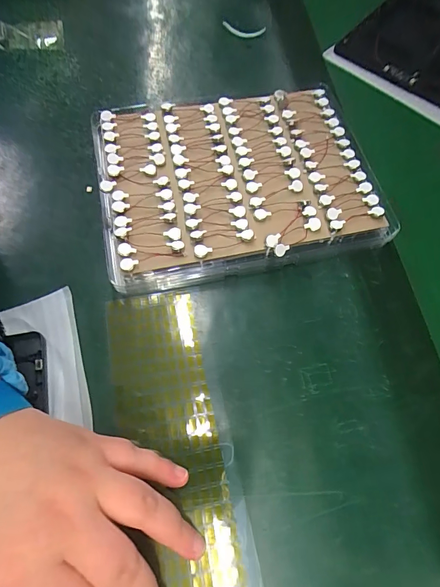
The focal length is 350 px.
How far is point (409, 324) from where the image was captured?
251mm

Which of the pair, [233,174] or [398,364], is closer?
[398,364]

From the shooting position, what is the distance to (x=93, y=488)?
0.562ft

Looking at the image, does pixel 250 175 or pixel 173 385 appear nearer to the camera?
pixel 173 385

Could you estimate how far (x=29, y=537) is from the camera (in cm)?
14.7

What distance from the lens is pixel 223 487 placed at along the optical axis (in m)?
0.208

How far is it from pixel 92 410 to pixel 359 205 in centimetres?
23.5

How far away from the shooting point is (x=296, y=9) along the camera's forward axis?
34.8 centimetres

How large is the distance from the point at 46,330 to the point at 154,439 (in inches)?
4.05

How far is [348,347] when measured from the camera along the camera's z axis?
0.799ft

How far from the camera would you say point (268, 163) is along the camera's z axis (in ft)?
0.914

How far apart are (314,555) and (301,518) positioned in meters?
0.018

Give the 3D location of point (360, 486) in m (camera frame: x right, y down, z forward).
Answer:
(0.083, 0.114, 0.208)

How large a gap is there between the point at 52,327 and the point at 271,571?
0.645 ft

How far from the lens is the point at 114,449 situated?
0.643 feet

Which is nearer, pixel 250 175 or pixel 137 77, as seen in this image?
pixel 250 175

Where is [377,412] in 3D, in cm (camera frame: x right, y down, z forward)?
(10.1, 7.6, 22.6)

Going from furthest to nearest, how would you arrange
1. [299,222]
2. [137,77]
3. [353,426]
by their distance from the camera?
[137,77] > [299,222] > [353,426]

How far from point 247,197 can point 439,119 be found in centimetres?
23.4

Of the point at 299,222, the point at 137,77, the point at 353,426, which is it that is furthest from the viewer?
the point at 137,77

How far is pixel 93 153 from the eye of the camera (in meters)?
0.313

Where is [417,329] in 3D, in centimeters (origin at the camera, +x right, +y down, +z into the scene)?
(14.0, 2.6, 25.0)

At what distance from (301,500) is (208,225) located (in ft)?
0.611
